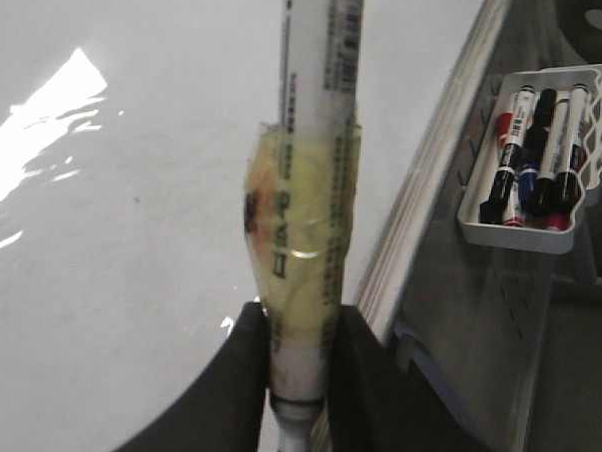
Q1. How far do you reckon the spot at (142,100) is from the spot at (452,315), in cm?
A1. approximately 30.1 cm

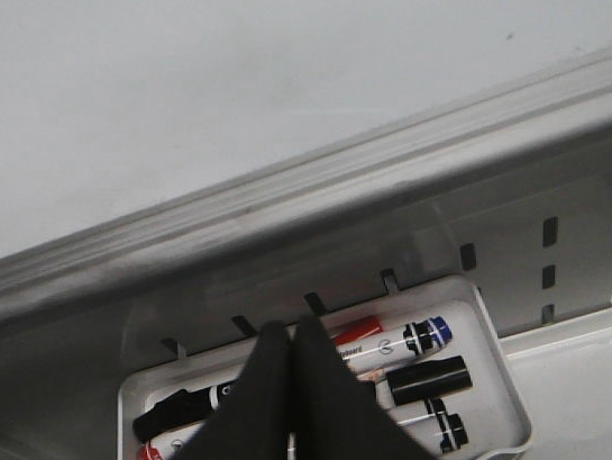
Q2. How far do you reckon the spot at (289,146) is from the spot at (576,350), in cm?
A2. approximately 27.6 cm

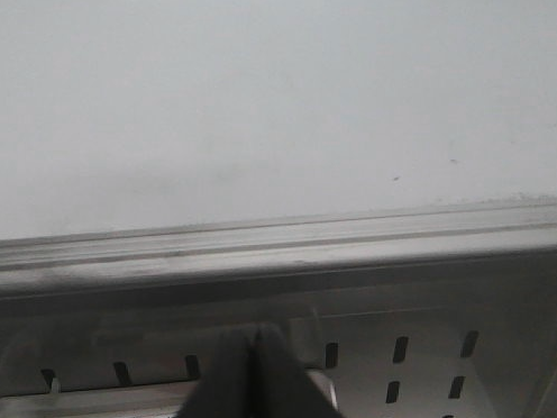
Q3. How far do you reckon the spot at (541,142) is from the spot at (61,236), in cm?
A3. approximately 18.2 cm

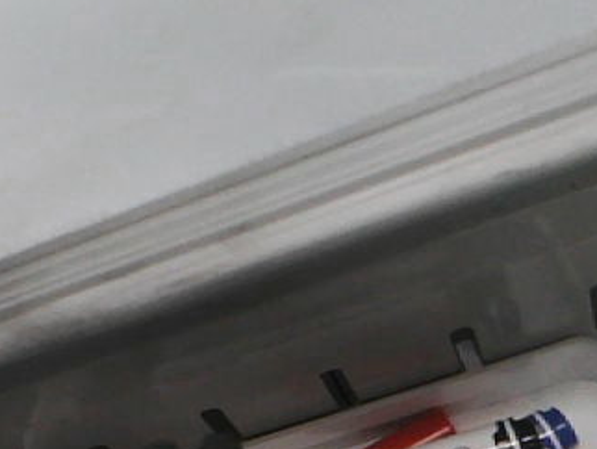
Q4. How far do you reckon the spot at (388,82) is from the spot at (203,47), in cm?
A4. approximately 3.3 cm

